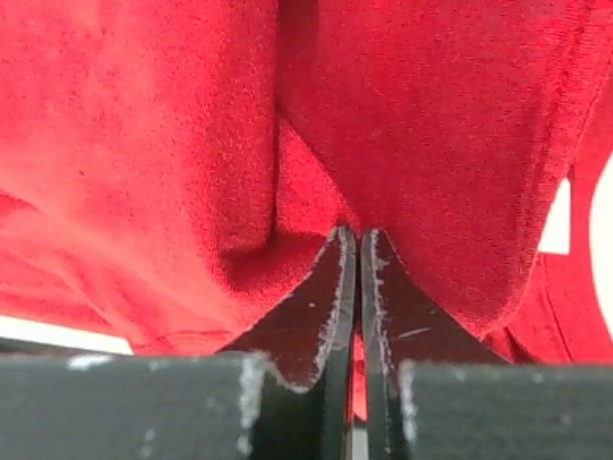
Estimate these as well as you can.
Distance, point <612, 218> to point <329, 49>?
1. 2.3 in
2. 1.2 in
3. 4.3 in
3.
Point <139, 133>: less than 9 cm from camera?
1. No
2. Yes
1.
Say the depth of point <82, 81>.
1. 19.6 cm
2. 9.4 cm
1.
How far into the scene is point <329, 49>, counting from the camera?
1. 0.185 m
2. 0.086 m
1.
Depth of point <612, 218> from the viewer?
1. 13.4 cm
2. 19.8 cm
2.
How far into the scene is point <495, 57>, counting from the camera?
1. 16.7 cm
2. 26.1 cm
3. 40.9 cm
1.
